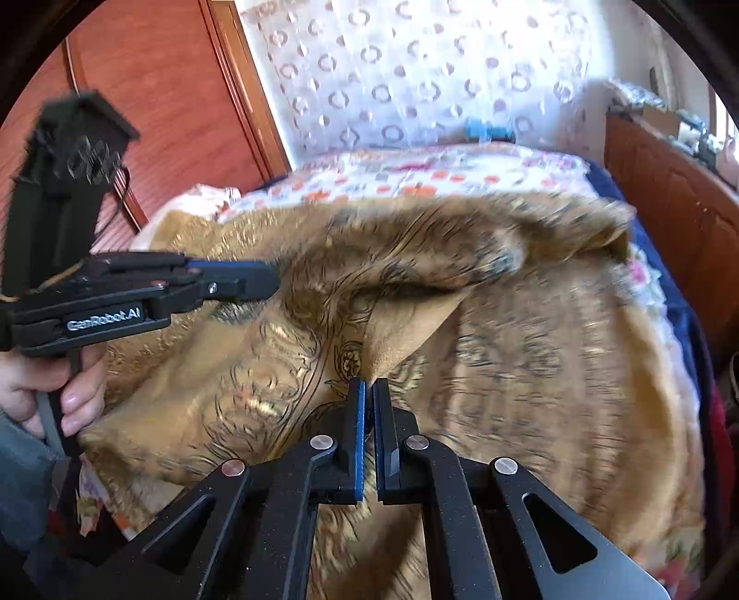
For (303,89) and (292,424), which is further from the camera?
(303,89)

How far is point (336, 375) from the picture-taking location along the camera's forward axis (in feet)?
0.491

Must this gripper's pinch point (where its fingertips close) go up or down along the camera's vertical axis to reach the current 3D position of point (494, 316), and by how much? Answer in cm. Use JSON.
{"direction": "up", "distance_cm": 3.6}

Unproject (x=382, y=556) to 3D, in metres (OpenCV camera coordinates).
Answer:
(0.005, 0.090, 0.080)

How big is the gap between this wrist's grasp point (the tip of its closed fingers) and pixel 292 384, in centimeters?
4.6

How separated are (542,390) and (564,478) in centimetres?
4.4

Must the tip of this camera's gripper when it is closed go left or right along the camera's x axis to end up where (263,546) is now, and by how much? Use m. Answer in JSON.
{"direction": "left", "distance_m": 0.022}

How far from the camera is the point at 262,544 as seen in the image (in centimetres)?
4.1

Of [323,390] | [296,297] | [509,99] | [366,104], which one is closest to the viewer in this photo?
[323,390]

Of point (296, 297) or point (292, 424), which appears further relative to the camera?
point (296, 297)

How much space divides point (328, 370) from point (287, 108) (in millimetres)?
2113

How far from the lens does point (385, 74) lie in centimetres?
125.2

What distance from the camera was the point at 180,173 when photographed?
861 millimetres

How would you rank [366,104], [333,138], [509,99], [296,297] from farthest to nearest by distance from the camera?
[333,138]
[366,104]
[509,99]
[296,297]

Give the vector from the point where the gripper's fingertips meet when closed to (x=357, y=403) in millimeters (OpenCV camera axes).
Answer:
(-5, -4, -28)

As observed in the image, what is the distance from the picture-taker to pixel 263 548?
40 millimetres

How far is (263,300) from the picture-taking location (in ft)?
0.652

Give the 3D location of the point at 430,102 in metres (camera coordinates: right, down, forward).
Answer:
(0.361, -1.252, 1.331)

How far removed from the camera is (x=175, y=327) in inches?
7.72

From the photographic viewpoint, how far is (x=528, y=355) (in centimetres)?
13.0

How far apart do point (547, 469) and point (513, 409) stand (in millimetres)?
33

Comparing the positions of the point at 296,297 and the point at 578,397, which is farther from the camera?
the point at 296,297

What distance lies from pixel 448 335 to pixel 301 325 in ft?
0.293

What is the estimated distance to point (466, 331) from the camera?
0.502ft

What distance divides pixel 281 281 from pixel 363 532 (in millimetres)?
172

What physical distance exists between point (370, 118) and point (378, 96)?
0.558 feet

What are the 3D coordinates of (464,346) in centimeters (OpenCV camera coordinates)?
(5.0, 1.7, 14.5)
